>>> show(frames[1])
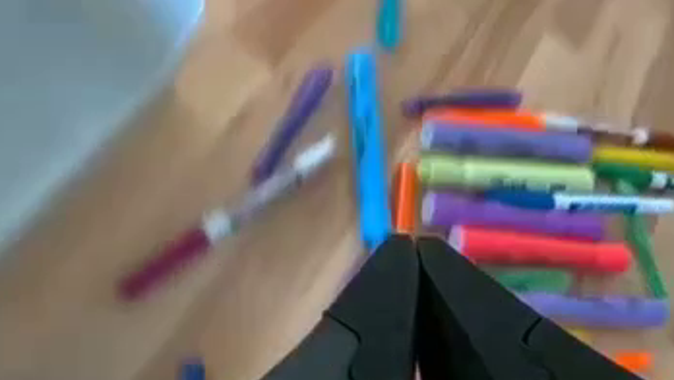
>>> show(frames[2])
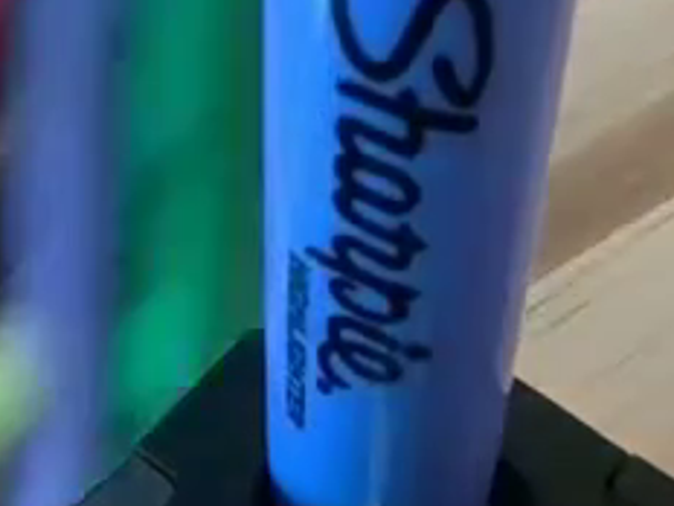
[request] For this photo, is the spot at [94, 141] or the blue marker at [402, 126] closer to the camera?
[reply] the blue marker at [402, 126]
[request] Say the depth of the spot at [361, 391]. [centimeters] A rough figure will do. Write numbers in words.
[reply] six centimetres
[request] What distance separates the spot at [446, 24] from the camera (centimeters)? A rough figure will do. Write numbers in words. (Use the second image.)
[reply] five centimetres
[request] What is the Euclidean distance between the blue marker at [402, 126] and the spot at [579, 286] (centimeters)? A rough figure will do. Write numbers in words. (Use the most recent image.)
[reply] fifteen centimetres
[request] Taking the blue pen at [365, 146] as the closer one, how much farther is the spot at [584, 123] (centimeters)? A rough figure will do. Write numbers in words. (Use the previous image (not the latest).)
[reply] seven centimetres
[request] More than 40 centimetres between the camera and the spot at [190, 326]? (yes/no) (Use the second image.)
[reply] no
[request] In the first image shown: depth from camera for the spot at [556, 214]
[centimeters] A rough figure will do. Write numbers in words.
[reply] thirty-eight centimetres
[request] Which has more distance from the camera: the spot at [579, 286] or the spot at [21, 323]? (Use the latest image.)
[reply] the spot at [579, 286]
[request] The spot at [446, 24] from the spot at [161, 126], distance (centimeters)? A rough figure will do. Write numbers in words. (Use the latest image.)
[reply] ten centimetres
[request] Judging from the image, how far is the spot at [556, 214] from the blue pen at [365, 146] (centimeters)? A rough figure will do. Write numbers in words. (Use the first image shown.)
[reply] thirteen centimetres
